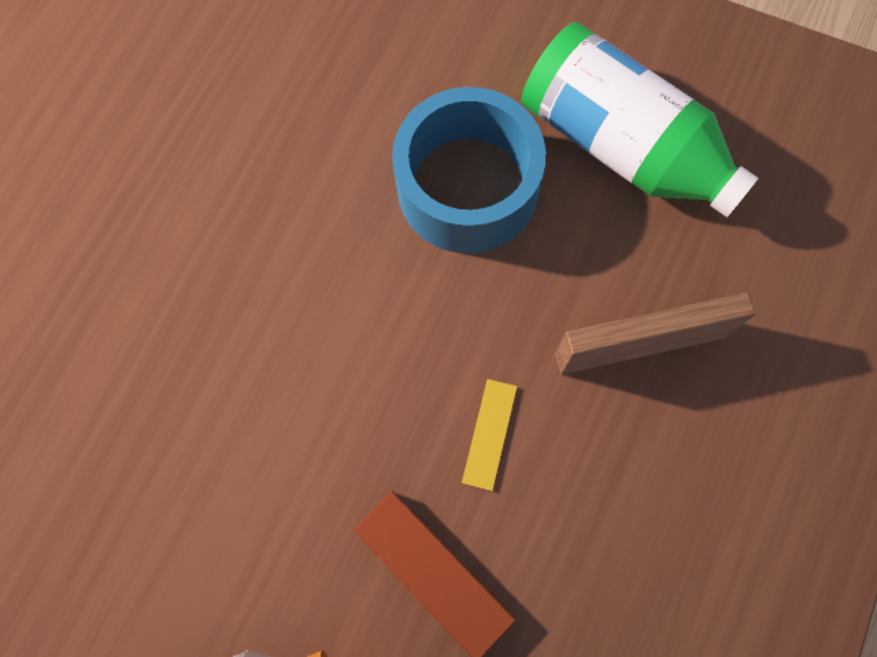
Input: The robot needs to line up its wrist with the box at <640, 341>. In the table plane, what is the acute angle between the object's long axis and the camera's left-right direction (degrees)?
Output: 12
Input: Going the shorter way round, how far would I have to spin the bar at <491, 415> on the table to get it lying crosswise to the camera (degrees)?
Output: 75
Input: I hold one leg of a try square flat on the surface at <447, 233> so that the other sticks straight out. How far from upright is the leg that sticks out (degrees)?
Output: 90
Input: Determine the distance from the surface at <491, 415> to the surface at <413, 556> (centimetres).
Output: 10
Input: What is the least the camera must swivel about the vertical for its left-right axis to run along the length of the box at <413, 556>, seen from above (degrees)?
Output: 45
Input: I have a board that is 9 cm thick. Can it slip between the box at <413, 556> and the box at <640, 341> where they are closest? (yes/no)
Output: Yes
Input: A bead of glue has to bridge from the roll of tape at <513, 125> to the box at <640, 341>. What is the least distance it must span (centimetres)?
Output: 8
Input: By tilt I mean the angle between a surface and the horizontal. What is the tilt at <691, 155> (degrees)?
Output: 39
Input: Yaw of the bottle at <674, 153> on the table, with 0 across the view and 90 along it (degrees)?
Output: 40
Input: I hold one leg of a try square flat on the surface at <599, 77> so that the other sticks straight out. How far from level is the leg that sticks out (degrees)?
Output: 78
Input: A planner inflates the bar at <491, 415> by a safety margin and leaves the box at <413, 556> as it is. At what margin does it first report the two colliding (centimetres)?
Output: 3
